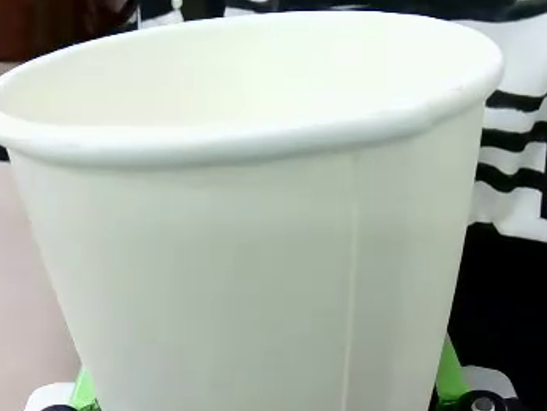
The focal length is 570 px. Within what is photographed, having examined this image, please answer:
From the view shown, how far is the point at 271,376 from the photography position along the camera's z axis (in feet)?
0.258

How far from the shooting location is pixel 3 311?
0.376m

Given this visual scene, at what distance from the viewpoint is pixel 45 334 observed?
13.67 inches

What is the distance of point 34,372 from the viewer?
1.012 ft

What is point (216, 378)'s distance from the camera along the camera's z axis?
79mm

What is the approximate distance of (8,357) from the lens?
32.3cm

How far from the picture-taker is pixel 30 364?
31.7cm

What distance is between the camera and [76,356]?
32.2 cm
